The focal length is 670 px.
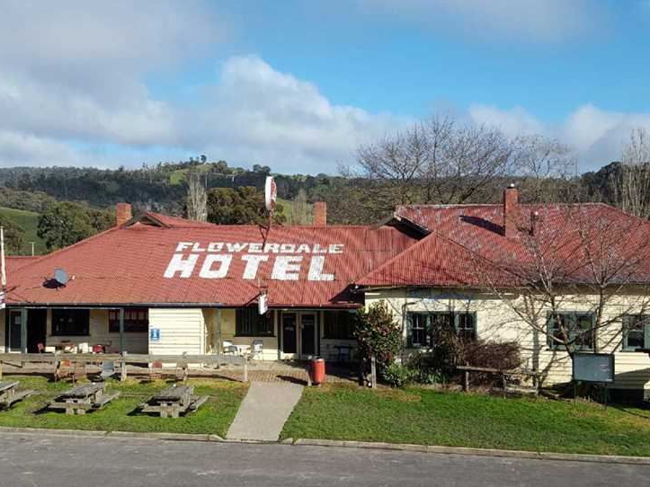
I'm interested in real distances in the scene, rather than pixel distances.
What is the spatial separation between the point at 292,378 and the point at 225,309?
4450 mm

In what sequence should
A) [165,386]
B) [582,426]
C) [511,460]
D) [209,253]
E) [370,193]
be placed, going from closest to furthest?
1. [511,460]
2. [582,426]
3. [165,386]
4. [209,253]
5. [370,193]

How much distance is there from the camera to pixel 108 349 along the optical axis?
2489 cm

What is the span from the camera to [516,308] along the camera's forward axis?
68.8 feet

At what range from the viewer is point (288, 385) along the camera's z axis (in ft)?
67.4

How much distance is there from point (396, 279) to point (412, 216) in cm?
623

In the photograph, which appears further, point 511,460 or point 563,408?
point 563,408

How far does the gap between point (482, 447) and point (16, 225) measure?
217 feet

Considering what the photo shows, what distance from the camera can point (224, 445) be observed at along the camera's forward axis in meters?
15.3

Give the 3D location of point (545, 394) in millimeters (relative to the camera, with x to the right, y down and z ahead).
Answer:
(6686, 4599, 20300)

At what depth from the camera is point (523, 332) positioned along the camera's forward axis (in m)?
21.3

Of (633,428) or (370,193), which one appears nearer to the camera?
(633,428)

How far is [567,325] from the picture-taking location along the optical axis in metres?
21.2

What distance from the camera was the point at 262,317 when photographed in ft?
81.2

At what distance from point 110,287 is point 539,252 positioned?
15235 millimetres

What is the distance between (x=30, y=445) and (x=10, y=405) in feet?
12.2

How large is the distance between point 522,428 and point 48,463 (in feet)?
36.5

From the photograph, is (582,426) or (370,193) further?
(370,193)

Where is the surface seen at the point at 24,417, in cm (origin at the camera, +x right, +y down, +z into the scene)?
(-779, 451, 1726)

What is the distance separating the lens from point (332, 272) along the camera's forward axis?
2533 cm

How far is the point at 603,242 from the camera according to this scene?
20.3 m

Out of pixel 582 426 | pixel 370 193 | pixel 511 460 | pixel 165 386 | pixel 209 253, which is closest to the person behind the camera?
pixel 511 460

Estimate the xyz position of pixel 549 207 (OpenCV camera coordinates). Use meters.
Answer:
(8.75, -1.42, 26.05)
